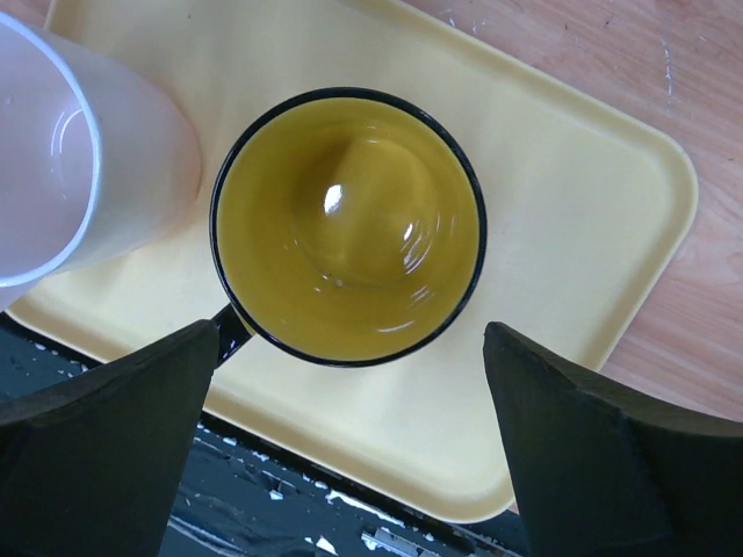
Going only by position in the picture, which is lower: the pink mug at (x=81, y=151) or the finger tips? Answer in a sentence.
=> The finger tips are lower in the picture.
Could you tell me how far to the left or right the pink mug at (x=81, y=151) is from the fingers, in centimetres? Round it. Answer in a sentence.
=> To line the gripper up with the pink mug at (x=81, y=151), it needs to move 13 centimetres to the left.
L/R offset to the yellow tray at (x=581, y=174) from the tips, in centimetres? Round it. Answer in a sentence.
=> Taken left-right from the claw, the yellow tray at (x=581, y=174) is located 11 centimetres to the right.
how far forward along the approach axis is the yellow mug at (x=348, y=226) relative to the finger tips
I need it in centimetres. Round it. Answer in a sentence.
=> Measured along the approach axis, the fingertips are short of the yellow mug at (x=348, y=226) by 8 centimetres.
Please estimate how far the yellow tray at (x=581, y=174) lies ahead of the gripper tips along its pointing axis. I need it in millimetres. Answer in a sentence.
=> The yellow tray at (x=581, y=174) lies ahead of the gripper tips, along the gripper axis, by 93 millimetres.
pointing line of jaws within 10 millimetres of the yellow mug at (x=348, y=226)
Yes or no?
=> No.
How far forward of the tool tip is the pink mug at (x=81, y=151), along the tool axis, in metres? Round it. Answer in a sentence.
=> The fingertips would draw even with the pink mug at (x=81, y=151) after a forward move of 0.10 metres.
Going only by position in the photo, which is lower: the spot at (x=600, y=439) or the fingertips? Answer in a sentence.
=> The spot at (x=600, y=439) is lower in the photo.
